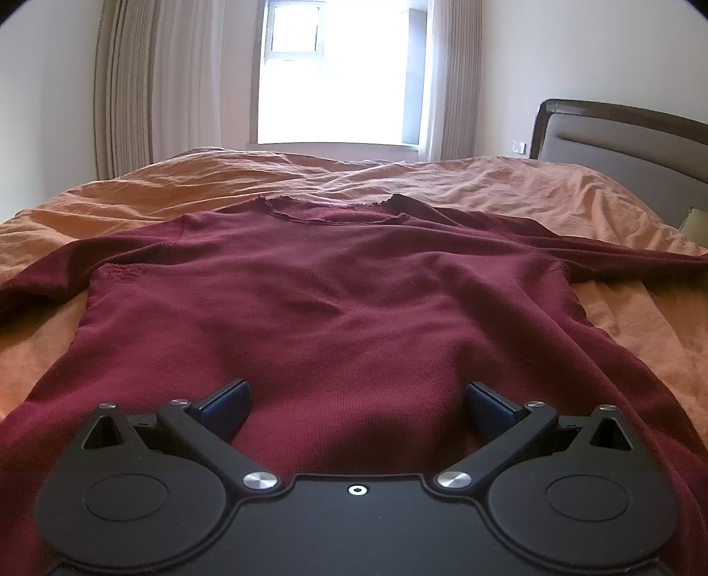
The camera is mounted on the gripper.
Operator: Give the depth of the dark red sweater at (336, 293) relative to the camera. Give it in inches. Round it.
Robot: 8 in
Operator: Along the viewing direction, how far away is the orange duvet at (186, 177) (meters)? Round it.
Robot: 0.47 m
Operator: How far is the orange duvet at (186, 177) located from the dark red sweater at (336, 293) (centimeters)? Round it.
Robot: 43 cm
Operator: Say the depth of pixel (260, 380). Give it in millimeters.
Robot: 146 mm
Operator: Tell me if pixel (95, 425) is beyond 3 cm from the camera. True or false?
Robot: true
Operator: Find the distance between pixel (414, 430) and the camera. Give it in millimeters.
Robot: 120 mm
